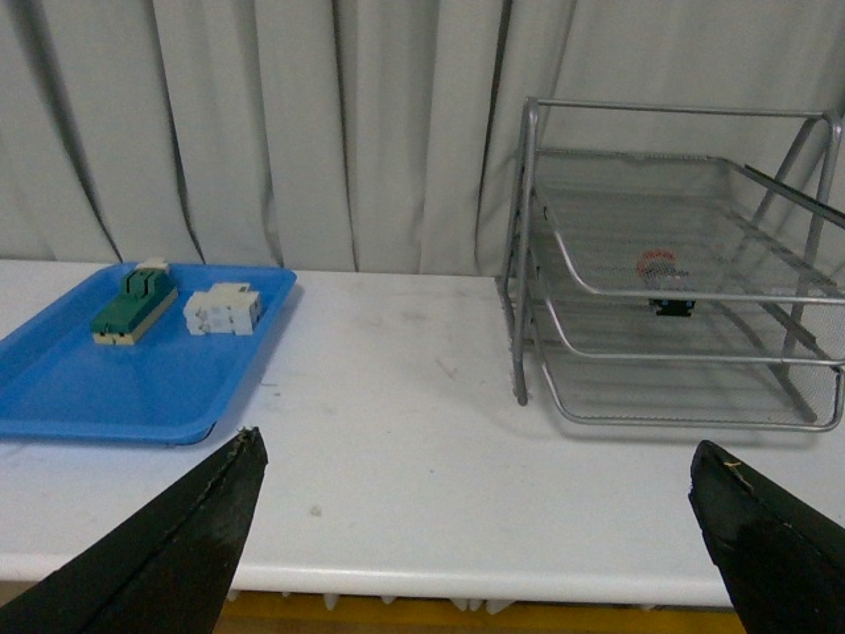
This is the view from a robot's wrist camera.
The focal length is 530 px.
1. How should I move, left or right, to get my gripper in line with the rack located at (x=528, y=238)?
Right for the rack located at (x=528, y=238).
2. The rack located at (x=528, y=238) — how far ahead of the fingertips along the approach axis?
Close to 41.8 cm.
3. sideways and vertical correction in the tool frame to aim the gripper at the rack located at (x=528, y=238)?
Move the gripper 9.8 cm to the right and 11.8 cm down.
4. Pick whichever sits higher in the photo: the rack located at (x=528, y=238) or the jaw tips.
The rack located at (x=528, y=238) is higher in the photo.
